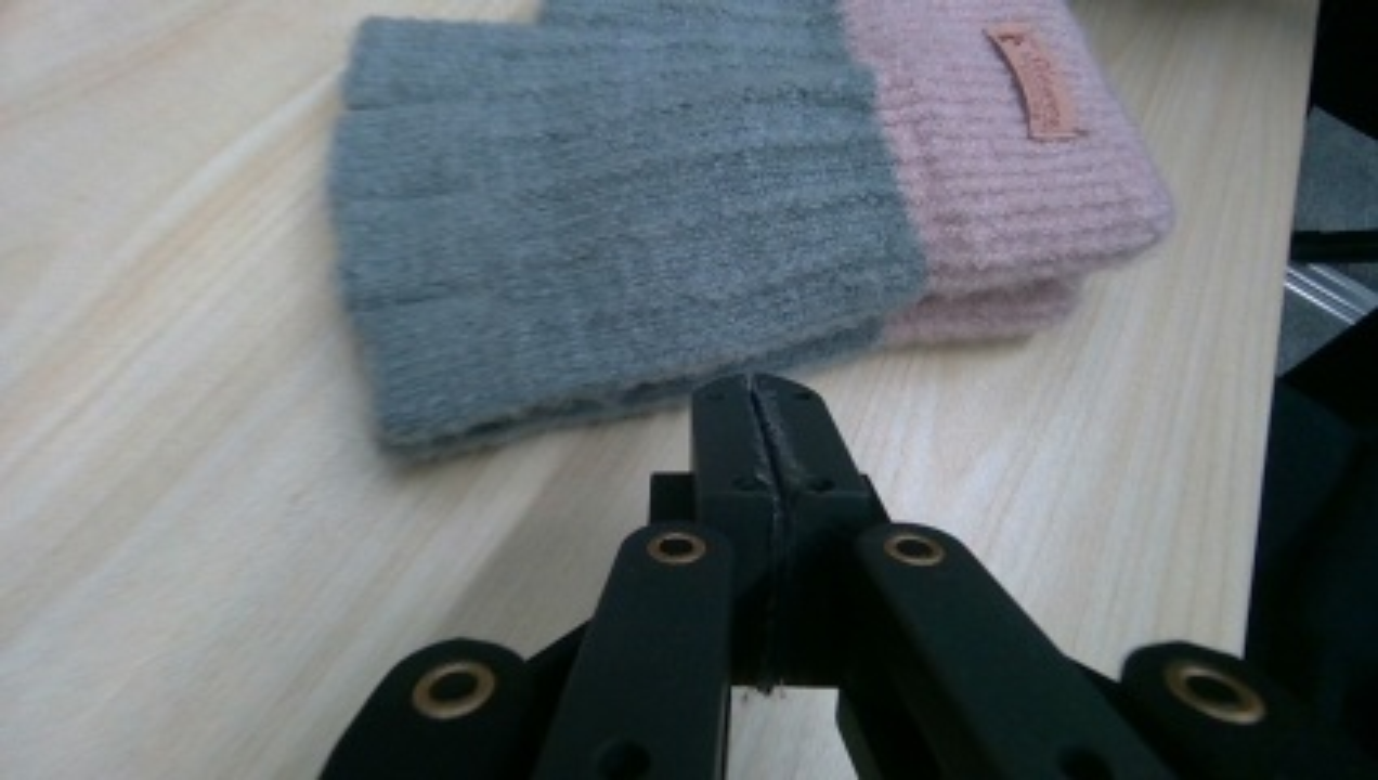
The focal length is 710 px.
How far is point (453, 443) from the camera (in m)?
0.12
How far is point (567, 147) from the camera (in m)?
0.14
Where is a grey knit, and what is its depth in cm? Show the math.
Position in the image: (619, 229)
Opposite edges: (339, 251), (1112, 91)
Size in pixels = sqrt((1112 - 339)^2 + (251 - 91)^2) = 789 px
Physical size: about 15.6 cm
Depth = focal length * physical size / size in pixels = 710 * 15.6 / 789 = 14.0 cm
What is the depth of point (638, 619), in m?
0.06
